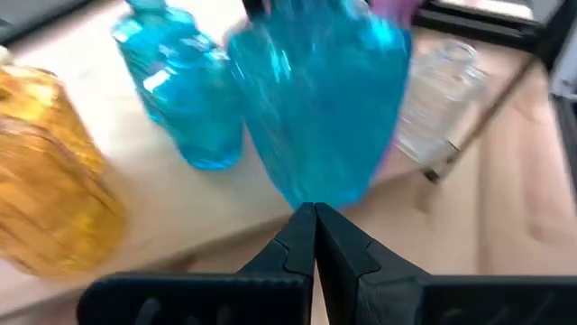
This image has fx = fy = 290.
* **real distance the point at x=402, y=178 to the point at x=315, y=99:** 0.213 metres
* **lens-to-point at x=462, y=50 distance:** 0.212 metres
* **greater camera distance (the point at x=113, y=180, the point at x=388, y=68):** the point at x=113, y=180
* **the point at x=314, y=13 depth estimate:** 0.122 metres
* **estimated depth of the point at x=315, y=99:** 0.123 metres
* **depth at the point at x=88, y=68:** 0.396 metres
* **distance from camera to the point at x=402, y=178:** 0.304 metres
